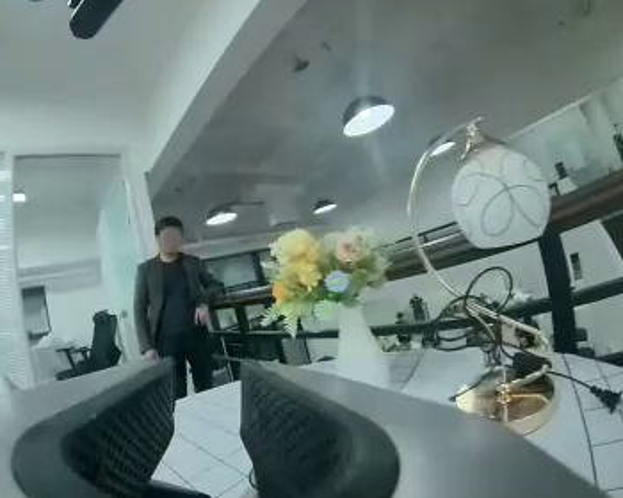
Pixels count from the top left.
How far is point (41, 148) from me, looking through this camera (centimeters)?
117 cm.
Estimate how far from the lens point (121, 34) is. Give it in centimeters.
138 cm.
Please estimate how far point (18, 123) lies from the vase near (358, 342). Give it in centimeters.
244 cm.
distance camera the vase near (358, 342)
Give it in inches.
20 in.
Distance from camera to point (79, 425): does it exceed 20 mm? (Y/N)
Y.
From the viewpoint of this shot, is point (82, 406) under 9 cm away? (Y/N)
Y.
